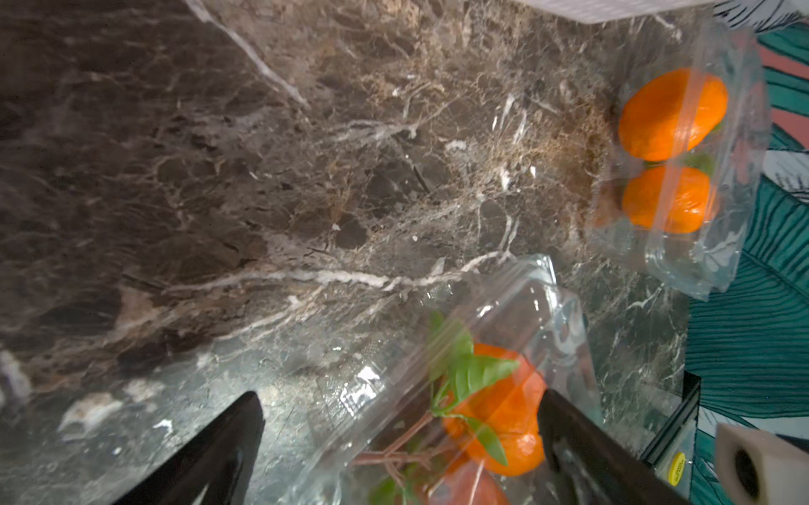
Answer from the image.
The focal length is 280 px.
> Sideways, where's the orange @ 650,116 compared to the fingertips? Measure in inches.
7.8 in to the right, more or less.
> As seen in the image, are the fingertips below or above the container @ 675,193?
In the image, the fingertips are below the container @ 675,193.
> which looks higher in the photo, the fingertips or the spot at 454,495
In the photo, the fingertips appear higher than the spot at 454,495.
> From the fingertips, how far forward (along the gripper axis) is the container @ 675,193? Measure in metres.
Close to 0.122 m.
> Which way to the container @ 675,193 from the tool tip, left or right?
Right, no doubt.
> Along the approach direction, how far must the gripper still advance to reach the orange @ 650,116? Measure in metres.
About 0.176 m, forward only.
